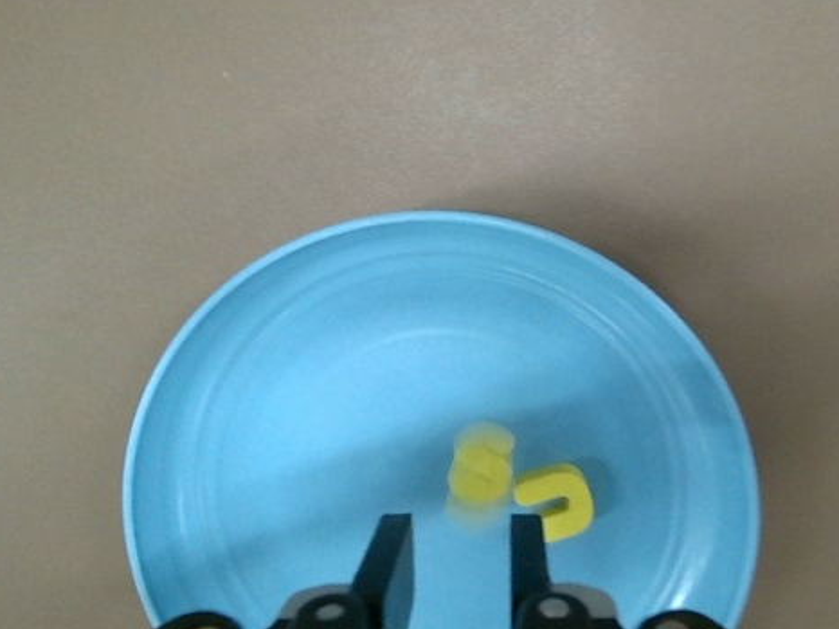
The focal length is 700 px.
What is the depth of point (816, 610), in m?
0.244
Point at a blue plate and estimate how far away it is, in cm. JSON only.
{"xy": [310, 399], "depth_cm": 23.0}
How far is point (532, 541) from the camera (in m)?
0.146
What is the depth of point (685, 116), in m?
0.218
